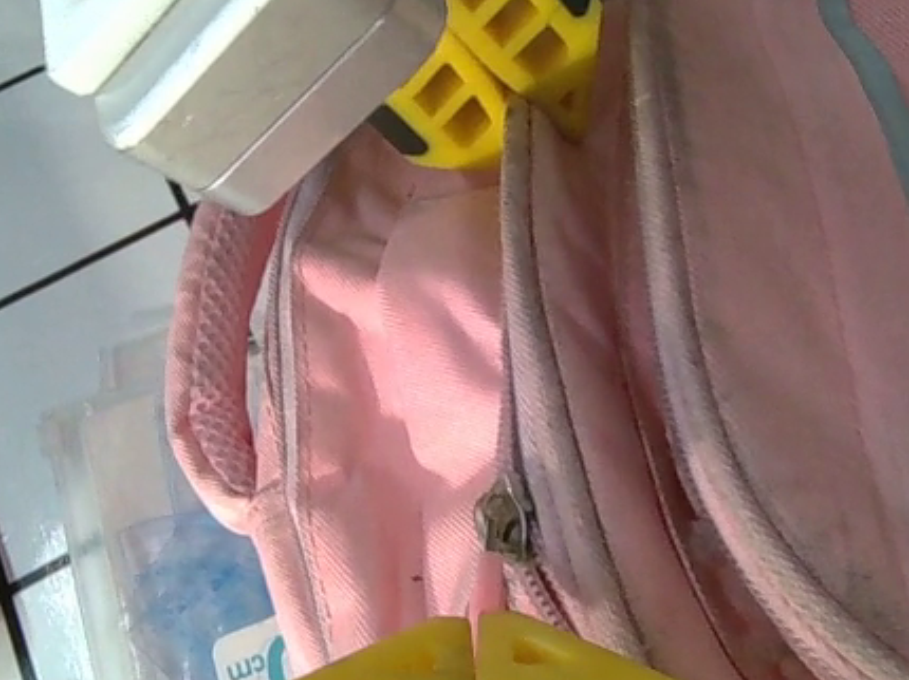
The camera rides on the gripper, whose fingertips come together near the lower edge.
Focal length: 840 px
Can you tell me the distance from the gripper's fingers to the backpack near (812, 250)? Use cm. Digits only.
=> 10.5
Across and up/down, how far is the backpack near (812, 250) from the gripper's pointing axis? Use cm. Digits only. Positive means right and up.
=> 6.5, 2.0
